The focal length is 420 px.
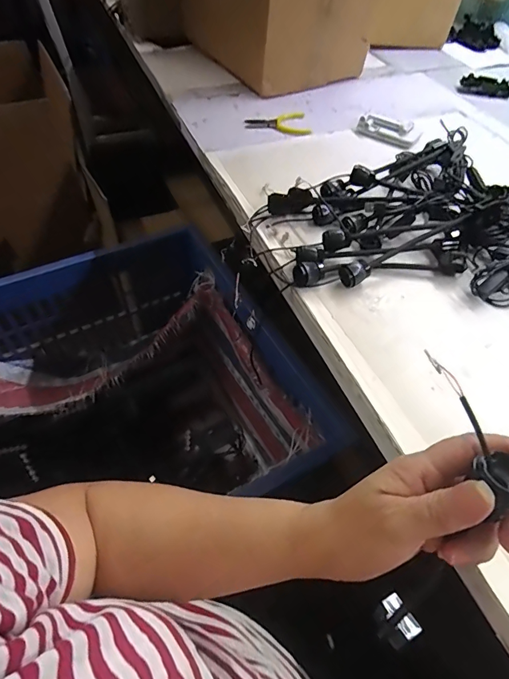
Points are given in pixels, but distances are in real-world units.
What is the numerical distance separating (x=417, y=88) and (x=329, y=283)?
2.304 ft

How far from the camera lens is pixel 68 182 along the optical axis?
124.1 centimetres

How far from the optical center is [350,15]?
82.4 cm

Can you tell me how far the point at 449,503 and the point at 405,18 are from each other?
1113 mm

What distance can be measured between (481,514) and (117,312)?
37.48 inches

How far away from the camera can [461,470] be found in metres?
0.221

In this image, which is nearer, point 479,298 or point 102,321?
point 479,298

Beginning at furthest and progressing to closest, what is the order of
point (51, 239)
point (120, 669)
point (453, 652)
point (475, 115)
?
point (51, 239) > point (475, 115) > point (453, 652) > point (120, 669)

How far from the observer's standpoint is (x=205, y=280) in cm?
92.6

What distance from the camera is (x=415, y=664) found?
45.8cm

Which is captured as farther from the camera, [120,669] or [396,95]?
[396,95]

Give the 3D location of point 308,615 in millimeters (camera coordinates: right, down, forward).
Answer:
(65, 331, 498)

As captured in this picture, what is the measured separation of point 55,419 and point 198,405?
38.5cm

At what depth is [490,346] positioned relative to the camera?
0.464 m

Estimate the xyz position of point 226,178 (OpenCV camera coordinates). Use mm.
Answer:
(-44, -254, 654)

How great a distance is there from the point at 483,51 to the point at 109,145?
1364 mm

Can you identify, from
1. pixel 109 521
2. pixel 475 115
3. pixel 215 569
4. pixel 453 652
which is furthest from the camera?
pixel 475 115

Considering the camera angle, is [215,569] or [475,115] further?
[475,115]

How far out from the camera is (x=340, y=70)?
894 millimetres

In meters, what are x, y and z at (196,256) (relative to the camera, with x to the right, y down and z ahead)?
(-0.142, -0.203, 1.017)

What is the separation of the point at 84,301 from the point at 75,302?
0.019 meters

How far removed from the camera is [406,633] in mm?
316

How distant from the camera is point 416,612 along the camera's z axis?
1.563 feet
